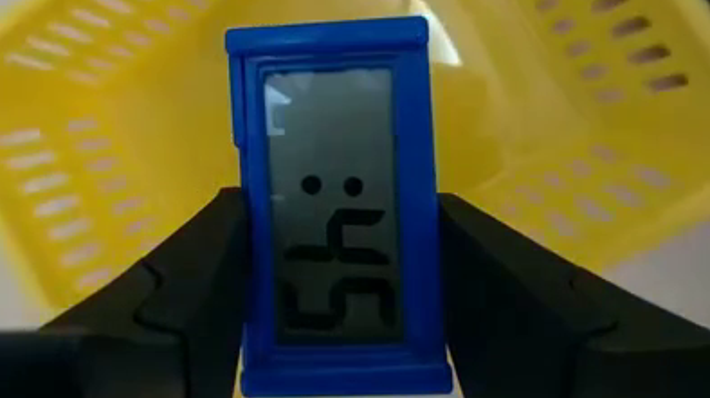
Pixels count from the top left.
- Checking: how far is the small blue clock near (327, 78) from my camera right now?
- The small blue clock near (327, 78) sits about 9.7 cm away.
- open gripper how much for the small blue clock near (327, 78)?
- 3.0 cm, roughly.
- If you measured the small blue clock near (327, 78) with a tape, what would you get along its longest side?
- close to 5.9 cm
